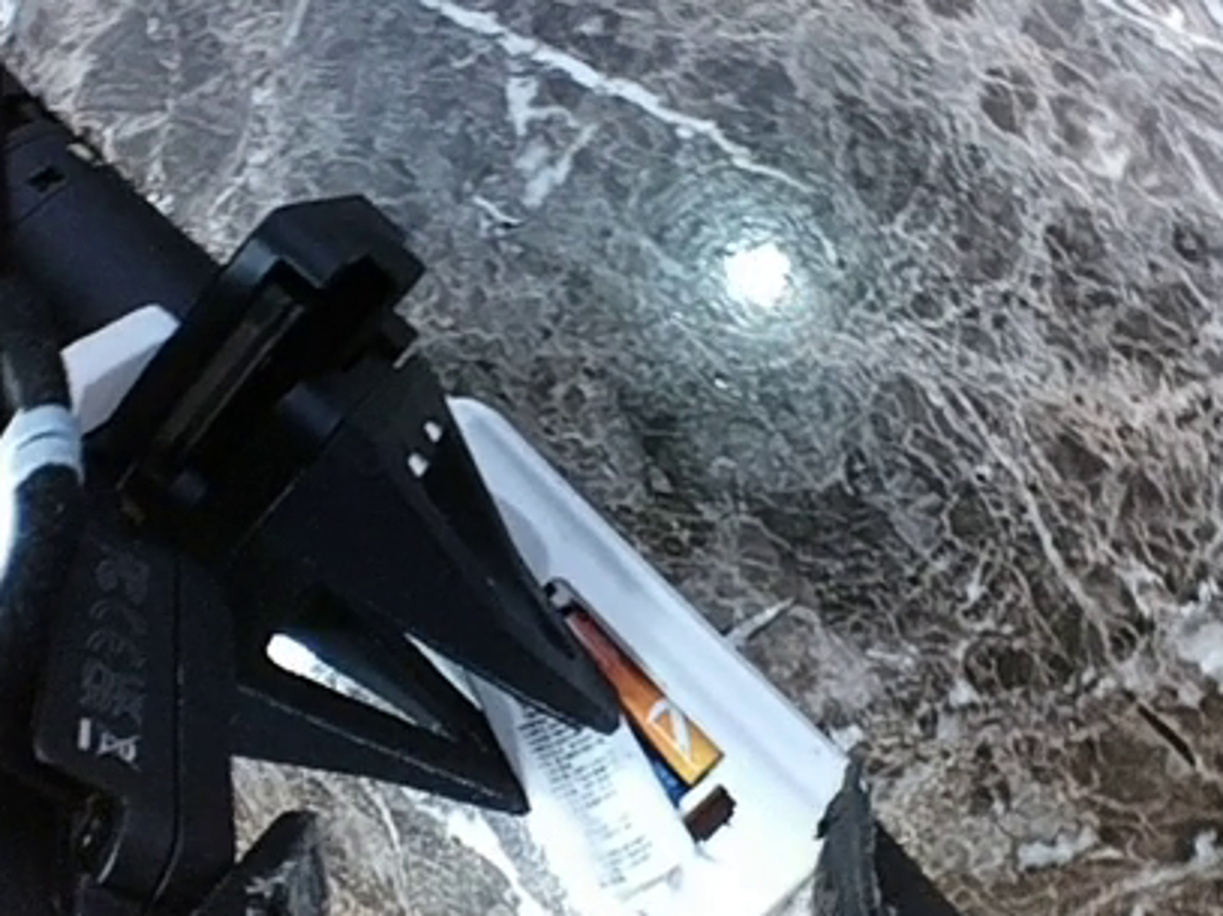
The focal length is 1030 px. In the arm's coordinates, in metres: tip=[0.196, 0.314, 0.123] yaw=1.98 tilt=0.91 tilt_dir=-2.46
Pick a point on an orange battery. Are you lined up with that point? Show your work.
Orange battery: at (659, 719)
Spot straight below the gripper: (745, 814)
Error right in the picture ≈ -0.017 m
Error up in the picture ≈ 0.019 m
Picture right, in the arm's axes = (cos(yaw), sin(yaw)) = (cos(1.98), sin(1.98)) = (-0.398, 0.917)
Picture up, in the arm's axes = (-sin(yaw), cos(yaw)) = (-0.917, -0.398)
Move = error right · picture right + error up · picture up = -0.017 · (-0.398, 0.917) + 0.019 · (-0.917, -0.398) = (-0.011, -0.023) m
Goal = tip + move = (0.196, 0.314) + (-0.011, -0.023) = (0.185, 0.291) m
Distance to move = √((-0.011)² + (-0.023)²) = 0.025 m
Lined up (within 0.02 m)? 0.025 ≥ 0.02, so no
